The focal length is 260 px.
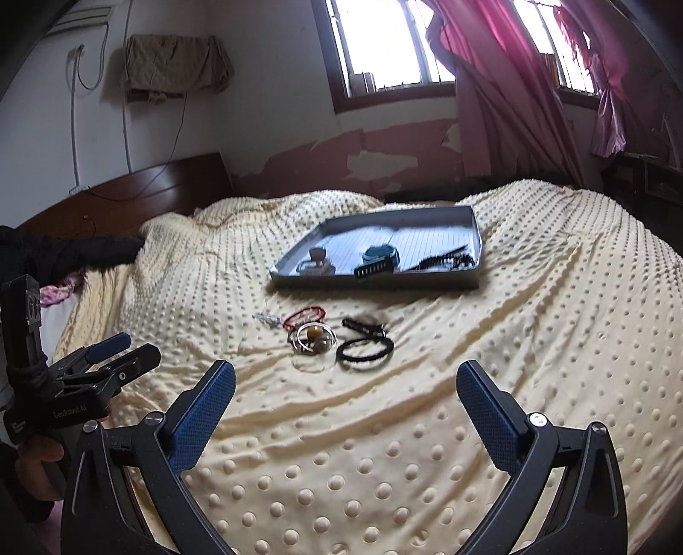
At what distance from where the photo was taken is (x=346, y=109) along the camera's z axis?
45.35 inches

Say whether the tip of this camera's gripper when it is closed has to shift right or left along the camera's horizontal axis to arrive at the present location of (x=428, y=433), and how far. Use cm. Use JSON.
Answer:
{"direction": "right", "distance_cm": 5.9}

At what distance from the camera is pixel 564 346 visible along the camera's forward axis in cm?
18.1

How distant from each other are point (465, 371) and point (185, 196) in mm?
1637

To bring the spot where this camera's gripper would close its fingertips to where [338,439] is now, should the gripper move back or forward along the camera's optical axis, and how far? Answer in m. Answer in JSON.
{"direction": "forward", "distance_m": 0.034}

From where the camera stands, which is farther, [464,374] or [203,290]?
[203,290]

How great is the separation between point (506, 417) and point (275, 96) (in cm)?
172.4

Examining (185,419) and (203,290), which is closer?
(185,419)

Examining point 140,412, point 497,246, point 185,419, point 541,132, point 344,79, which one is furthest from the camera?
point 344,79

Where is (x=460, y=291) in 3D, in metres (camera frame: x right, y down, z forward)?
(0.150, 0.004, 0.312)

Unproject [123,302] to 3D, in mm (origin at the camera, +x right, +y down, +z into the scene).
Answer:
(-533, 34, 473)

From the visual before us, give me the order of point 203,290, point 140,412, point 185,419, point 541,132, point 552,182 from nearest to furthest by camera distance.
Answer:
point 185,419 < point 140,412 < point 203,290 < point 541,132 < point 552,182

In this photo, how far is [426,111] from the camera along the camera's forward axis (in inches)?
40.04

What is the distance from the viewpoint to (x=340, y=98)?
1134 millimetres

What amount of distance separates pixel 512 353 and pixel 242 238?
68.0 cm

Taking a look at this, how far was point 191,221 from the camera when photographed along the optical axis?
3.189ft

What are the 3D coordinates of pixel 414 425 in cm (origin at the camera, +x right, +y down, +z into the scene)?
(5.2, 9.9, 16.6)

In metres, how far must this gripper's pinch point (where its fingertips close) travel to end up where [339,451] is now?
0.08

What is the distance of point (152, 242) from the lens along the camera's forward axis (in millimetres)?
740

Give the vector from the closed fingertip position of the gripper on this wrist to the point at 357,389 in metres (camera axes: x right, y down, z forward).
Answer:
(0.011, 0.047, 0.076)

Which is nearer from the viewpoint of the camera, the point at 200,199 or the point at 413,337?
the point at 413,337

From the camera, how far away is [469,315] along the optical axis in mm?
264

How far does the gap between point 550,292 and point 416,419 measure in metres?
0.23

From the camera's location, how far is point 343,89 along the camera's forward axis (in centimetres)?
109.9

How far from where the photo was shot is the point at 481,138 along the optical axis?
921mm

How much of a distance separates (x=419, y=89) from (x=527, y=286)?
1206mm

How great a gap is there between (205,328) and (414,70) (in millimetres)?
1508
